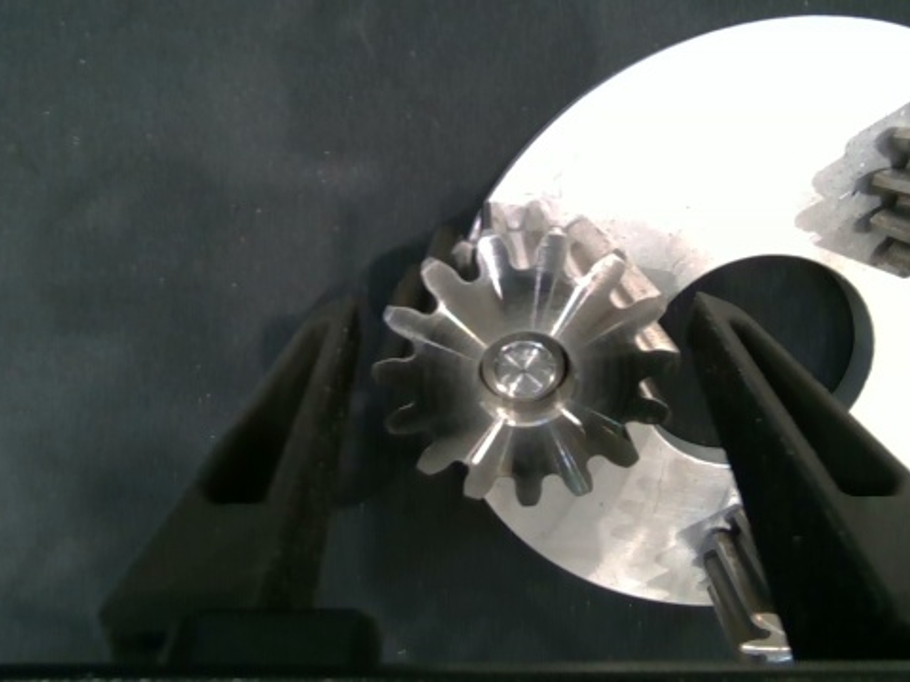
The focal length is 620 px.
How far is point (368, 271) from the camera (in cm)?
13.9
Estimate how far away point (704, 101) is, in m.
0.114
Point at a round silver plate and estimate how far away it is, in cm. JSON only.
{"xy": [713, 154], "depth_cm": 11.8}
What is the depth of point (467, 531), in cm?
16.3
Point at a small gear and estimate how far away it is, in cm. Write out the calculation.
Position in the image: (541, 341)
Edges: (422, 469), (627, 264)
Size in pixels = √((627 - 422)² + (469 - 264)²) = 290 px
Actual size ≈ 5.0 cm
Depth = focal length · actual size / size in pixels = 620 · 5.0 / 290 = 10.7 cm
